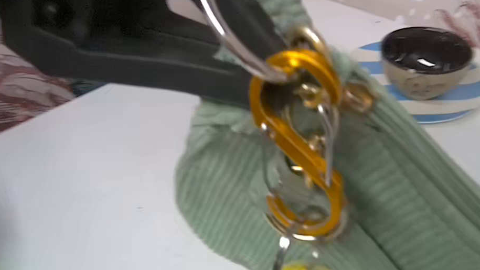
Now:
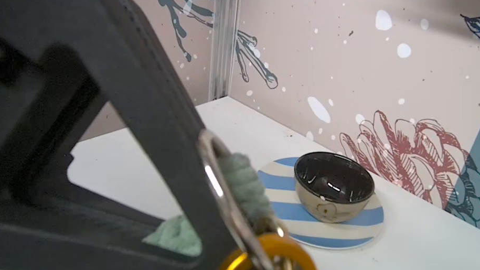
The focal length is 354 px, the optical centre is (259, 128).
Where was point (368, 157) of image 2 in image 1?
[470, 31]
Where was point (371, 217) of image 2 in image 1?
[471, 91]
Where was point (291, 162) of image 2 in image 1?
[377, 46]
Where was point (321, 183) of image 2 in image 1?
[411, 60]
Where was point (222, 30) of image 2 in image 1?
out of view
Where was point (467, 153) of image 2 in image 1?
out of view
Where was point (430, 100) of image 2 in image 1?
out of view
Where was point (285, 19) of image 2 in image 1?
out of view
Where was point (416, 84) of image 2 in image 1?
out of view
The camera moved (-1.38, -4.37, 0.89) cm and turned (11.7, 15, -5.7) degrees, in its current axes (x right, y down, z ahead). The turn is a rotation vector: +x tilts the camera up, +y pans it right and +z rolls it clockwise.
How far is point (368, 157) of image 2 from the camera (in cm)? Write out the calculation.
Same point in image 1: (470, 31)
Lens distortion: small, but non-square pixels can throw off triangulation
Depth ≈ 68.5 cm
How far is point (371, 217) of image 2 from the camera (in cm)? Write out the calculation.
Same point in image 1: (471, 91)
Lens distortion: small, but non-square pixels can throw off triangulation
Depth ≈ 52.0 cm
